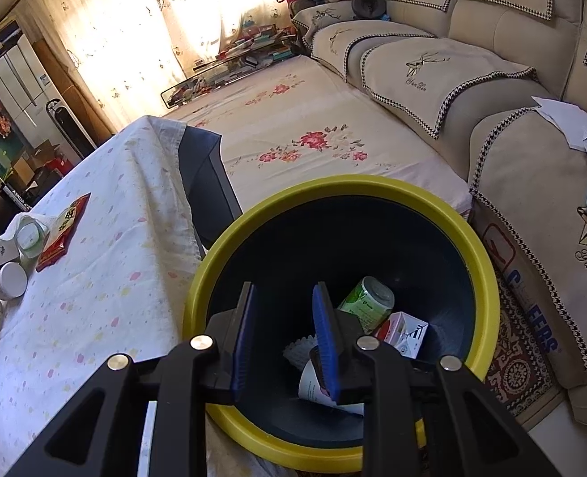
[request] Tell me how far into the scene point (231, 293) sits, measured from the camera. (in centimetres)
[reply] 24.1 cm
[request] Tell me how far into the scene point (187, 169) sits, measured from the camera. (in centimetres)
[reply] 41.4 cm
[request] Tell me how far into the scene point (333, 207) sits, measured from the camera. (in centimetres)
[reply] 25.2 cm
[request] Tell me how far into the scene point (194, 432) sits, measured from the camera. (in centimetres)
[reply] 4.7 cm
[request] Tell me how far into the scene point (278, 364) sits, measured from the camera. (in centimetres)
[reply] 29.8 cm
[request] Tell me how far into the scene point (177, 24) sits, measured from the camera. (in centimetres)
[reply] 176.7 cm
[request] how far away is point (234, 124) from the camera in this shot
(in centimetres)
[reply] 143.0 cm
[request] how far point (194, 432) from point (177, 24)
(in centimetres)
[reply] 281.1 cm
